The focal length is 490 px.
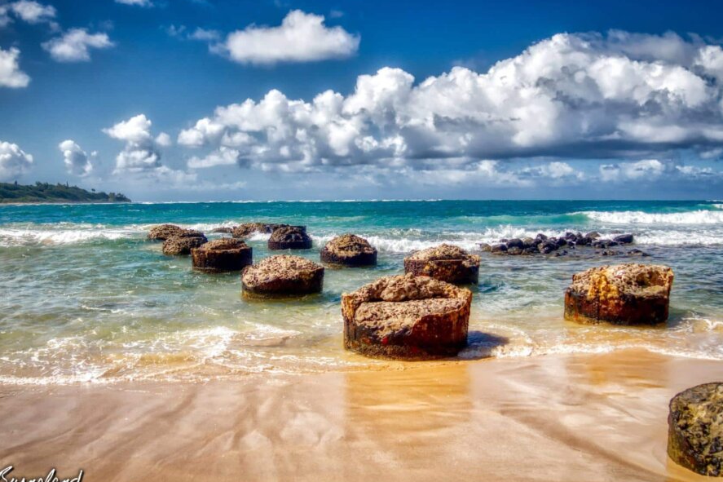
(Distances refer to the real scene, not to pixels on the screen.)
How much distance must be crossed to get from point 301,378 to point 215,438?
140 cm

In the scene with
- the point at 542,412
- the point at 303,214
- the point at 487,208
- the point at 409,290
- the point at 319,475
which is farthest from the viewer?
the point at 487,208

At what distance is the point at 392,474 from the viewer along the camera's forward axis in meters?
3.09

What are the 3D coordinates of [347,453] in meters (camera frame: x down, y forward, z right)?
(1.47, 3.39, -0.10)

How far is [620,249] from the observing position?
740 inches

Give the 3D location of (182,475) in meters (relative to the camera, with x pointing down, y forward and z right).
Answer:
(1.51, 3.16, -1.15)

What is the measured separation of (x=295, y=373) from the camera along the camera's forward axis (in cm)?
515

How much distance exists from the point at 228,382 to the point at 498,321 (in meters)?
4.29

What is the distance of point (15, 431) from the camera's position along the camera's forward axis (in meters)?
3.89

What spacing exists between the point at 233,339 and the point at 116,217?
156 ft

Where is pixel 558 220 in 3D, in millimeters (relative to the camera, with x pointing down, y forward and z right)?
(-1564, 37359, 15208)

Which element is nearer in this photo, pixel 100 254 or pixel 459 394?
pixel 459 394

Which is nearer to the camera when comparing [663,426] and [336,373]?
[663,426]

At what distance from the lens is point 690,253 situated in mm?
17035

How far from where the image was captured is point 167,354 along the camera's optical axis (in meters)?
5.90

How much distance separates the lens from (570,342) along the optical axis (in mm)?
6354

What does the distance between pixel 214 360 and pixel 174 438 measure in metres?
1.96

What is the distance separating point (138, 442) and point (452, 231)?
26.1 metres

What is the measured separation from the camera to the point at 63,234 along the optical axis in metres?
22.8

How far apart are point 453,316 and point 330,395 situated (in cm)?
200

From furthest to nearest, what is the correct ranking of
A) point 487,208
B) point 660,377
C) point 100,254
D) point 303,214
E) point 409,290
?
point 487,208 > point 303,214 > point 100,254 > point 409,290 > point 660,377

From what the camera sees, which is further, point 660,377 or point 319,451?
point 660,377

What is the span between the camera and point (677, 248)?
18.9 meters
